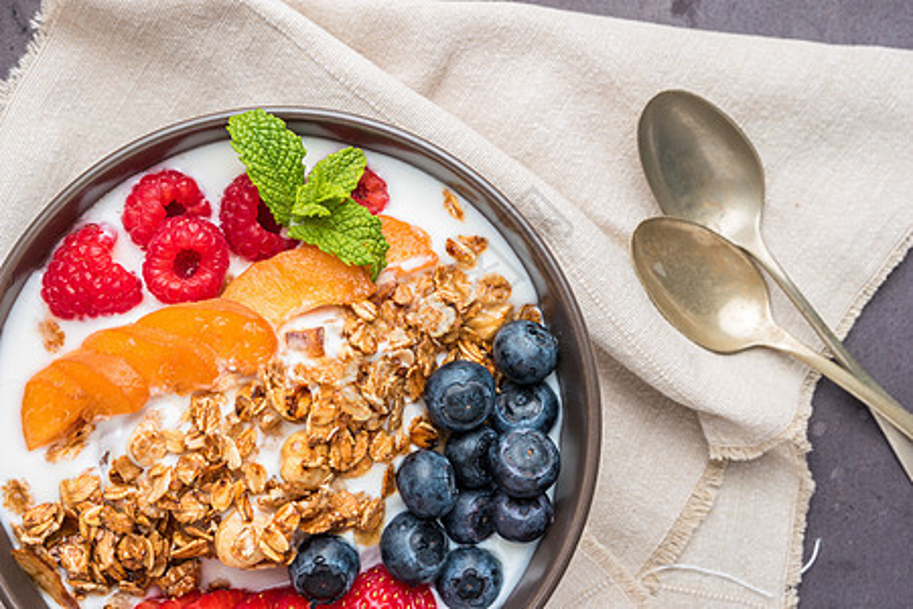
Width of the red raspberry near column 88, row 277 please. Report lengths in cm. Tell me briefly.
roughly 2.2 cm
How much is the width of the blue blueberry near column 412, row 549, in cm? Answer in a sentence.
I'd put it at 1.7 cm.
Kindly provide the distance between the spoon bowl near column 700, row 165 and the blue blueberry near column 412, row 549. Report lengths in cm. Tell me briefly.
Straight line: 13.8 cm.
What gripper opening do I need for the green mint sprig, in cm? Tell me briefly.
Around 2.5 cm across.
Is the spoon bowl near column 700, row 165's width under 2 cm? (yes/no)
no
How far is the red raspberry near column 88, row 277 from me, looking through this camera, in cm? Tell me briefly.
Somewhere near 31.4 cm.
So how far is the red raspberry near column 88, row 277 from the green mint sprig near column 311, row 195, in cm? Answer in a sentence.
My estimate is 5.5 cm.
